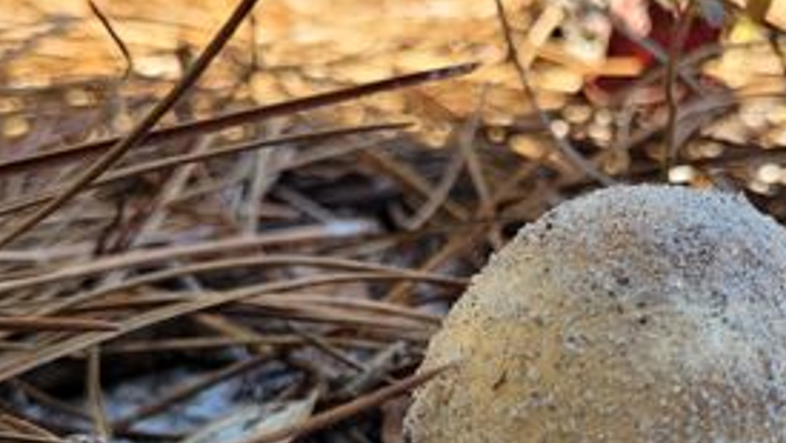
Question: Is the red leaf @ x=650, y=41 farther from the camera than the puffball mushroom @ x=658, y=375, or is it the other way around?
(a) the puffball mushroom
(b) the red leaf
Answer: (b) the red leaf

